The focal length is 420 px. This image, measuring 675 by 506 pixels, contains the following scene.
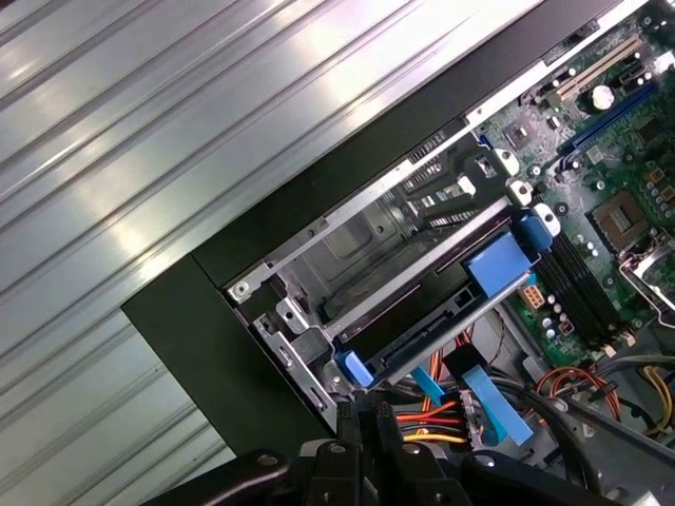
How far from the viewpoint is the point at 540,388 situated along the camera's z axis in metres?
0.33

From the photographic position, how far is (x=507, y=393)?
311mm

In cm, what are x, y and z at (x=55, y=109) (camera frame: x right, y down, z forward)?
(-22.2, -11.8, 32.5)

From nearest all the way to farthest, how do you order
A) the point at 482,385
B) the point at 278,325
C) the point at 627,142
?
the point at 482,385
the point at 278,325
the point at 627,142

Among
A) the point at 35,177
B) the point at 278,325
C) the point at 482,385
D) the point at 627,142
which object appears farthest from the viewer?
the point at 627,142

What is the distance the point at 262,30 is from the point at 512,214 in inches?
10.30

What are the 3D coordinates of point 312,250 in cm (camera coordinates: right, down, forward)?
(-2.0, -0.7, 34.2)

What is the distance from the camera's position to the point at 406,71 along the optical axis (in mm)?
352

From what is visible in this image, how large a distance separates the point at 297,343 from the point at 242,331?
3.1cm

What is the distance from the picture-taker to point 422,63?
1.159 ft

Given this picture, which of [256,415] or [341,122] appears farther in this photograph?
[341,122]

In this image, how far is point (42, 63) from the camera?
0.32 meters

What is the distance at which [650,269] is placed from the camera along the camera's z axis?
0.35 meters

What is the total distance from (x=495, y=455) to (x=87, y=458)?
0.35 metres

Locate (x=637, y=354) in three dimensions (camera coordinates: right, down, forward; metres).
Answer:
(0.263, 0.084, 0.362)

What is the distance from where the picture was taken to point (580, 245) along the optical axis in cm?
35.0

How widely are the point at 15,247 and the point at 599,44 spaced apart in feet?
1.64

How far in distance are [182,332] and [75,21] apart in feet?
1.00

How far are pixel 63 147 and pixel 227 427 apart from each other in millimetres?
281

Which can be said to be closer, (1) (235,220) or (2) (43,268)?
(1) (235,220)

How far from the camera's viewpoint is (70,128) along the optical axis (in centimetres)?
32.7

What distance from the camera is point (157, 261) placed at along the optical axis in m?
0.34

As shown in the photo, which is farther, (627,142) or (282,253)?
(627,142)
